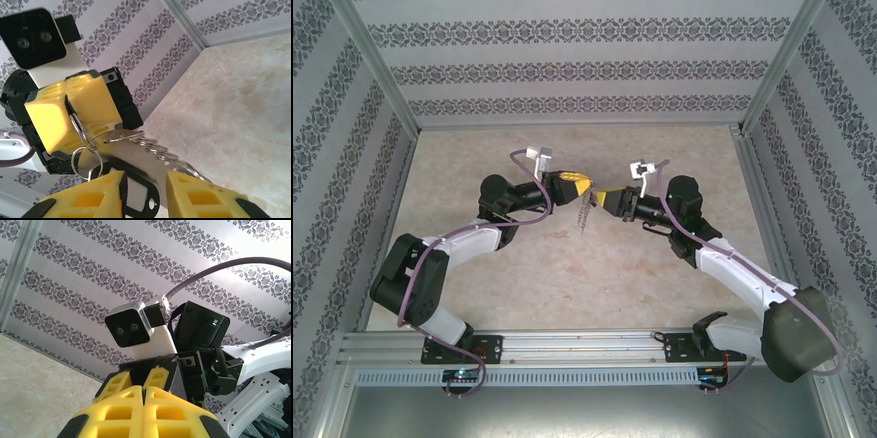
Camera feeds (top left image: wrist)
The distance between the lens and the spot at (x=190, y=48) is 830 mm.
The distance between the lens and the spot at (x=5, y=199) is 354 mm.
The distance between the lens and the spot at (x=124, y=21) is 706 mm.
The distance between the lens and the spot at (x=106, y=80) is 184 mm.
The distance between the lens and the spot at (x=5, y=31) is 136 mm.
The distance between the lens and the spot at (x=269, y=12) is 518 mm.
